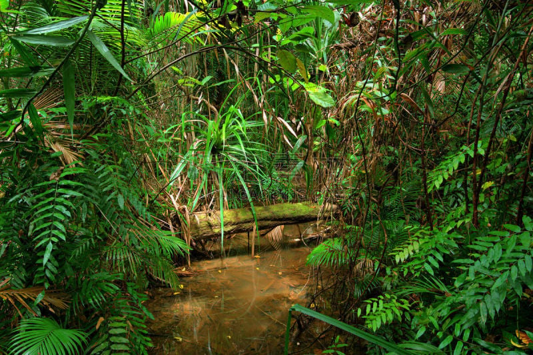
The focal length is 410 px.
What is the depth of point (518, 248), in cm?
211.2
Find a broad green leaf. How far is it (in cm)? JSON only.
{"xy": [69, 92], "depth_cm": 143.3}
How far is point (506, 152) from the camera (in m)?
2.55
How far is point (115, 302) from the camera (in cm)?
250.7
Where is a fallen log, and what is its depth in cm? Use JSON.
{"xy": [262, 214], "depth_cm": 470.6}
